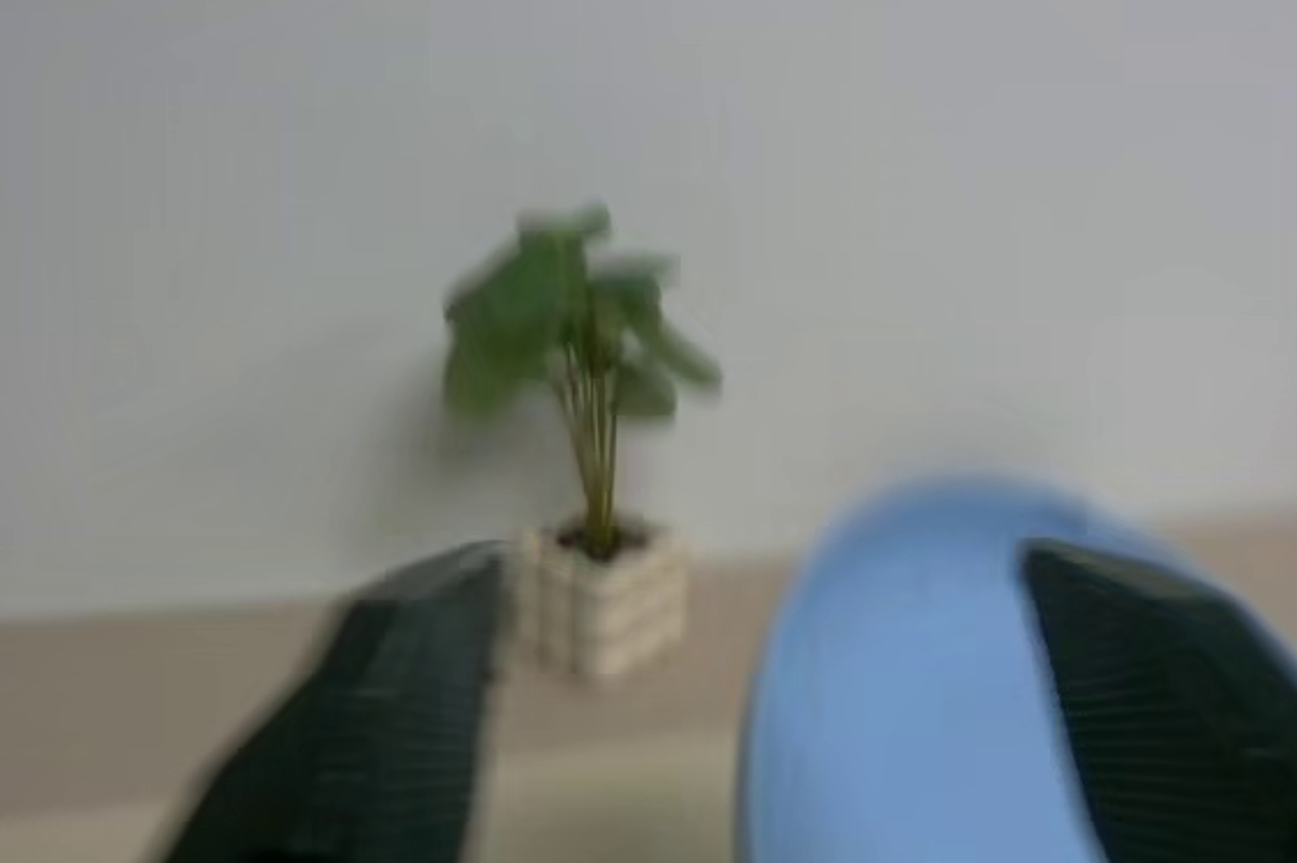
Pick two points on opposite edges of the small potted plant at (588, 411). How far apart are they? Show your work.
Actual span ≈ 27.9 cm
Edges: (536, 219), (655, 655)
Apparent span = √((655 - 536)² + (655 - 219)²) = 452 px
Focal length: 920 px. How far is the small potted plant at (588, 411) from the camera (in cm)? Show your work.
Depth = focal length · actual span / apparent span = 920 · 27.9 / 452 = 56.8 cm
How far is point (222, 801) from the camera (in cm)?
6.4
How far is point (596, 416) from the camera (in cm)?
56.8
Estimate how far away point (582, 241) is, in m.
0.517
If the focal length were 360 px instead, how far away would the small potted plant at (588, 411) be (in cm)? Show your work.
Depth = focal length · actual span / apparent span = 360 · 27.9 / 452 = 22.2 cm
